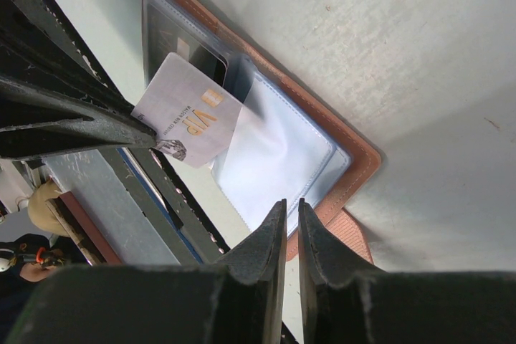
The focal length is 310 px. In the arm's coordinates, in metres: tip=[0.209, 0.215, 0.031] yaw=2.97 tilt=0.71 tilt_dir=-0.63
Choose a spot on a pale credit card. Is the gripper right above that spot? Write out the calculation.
Pale credit card: pixel (190, 110)
Going straight down, the gripper lands at: (317, 185)
Gap right in the image ≈ -0.069 m
Gap up in the image ≈ 0.032 m
Image right, in the arm's axes = (cos(yaw), sin(yaw)) = (cos(2.97), sin(2.97)) = (-0.985, 0.171)
Image up, in the arm's axes = (-sin(yaw), cos(yaw)) = (-0.171, -0.985)
Move = gap right · image right + gap up · image up = -0.069 · (-0.985, 0.171) + 0.032 · (-0.171, -0.985) = (0.062, -0.043) m
Target = tip + move = (0.209, 0.215) + (0.062, -0.043) = (0.271, 0.172) m
Distance to move = √(0.062² + (-0.043)²) = 0.075 m
Lined up (within 0.02 m)? 0.075 ≥ 0.02, so no
